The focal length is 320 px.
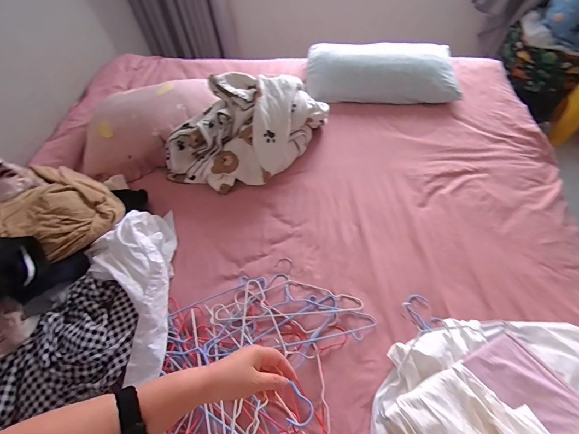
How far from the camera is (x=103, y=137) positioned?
48.80 inches

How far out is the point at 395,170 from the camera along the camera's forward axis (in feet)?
3.813

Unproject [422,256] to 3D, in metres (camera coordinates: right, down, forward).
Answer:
(0.413, 0.122, 0.949)

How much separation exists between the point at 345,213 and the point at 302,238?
172 mm

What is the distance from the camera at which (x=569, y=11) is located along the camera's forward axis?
5.406 ft

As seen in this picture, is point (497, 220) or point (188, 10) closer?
point (497, 220)

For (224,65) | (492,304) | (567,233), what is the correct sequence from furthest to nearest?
(224,65) → (567,233) → (492,304)

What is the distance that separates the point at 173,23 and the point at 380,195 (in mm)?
1951

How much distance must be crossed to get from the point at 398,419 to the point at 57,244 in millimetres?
928

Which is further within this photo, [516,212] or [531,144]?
[531,144]

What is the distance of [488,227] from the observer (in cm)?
97.3

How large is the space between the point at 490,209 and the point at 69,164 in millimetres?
1596

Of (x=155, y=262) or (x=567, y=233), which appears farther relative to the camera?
(x=567, y=233)

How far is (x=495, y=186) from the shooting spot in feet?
3.510

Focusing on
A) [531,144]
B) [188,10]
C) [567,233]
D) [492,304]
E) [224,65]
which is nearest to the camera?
[492,304]

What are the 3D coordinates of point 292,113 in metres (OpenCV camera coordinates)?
(0.013, -0.366, 1.118)

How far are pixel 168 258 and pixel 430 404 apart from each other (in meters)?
0.802

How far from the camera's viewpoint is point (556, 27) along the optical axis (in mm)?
1710

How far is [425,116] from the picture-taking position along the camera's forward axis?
4.364 feet

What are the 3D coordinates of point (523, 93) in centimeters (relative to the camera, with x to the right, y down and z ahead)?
(160.8, -84.6, 205.4)

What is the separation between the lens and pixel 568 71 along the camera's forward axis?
1885 millimetres

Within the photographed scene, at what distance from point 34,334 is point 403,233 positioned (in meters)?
1.030

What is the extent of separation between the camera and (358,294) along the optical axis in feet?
2.967
